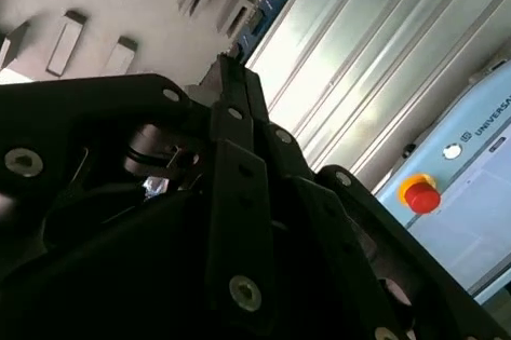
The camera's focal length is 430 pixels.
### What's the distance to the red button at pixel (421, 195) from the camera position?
~38.8 cm

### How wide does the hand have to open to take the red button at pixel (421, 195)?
~3.0 cm

